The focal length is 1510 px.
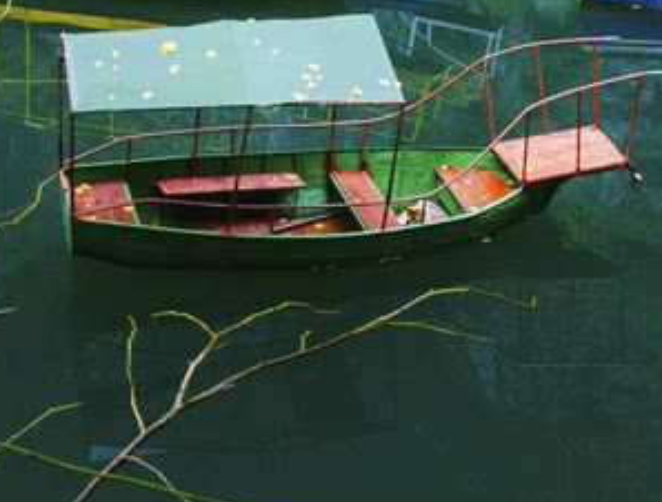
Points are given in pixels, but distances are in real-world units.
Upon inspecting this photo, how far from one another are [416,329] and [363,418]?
120 cm

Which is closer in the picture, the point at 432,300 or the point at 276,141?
the point at 432,300

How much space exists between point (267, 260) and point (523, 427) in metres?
2.79

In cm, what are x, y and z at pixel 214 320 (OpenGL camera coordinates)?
(-100, -60, -1304)

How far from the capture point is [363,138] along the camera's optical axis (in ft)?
47.5

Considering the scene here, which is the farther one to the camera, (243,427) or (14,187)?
(14,187)

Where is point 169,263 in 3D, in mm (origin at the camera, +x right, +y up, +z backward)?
(-1397, -105, -13187)

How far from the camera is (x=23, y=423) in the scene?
38.6ft

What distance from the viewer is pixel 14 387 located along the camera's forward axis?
1214 centimetres

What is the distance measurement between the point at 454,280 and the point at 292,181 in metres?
1.72

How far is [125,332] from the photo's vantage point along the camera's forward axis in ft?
42.1

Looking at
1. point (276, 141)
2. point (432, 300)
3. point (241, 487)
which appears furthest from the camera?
point (276, 141)

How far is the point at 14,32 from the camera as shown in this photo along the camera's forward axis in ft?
62.2

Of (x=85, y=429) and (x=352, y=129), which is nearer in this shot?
(x=85, y=429)

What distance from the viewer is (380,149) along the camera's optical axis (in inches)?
568

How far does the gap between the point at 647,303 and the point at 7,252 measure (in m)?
5.79

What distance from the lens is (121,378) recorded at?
40.8ft

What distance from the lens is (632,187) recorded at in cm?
1503

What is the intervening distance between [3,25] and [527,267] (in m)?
8.70

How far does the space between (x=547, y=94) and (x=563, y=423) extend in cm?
607

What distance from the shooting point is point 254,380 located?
12265 mm

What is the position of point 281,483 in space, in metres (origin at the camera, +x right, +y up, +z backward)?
(-0.37, -1.72, -11.26)

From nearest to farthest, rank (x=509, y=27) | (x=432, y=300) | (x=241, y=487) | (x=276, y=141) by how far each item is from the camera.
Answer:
(x=241, y=487), (x=432, y=300), (x=276, y=141), (x=509, y=27)
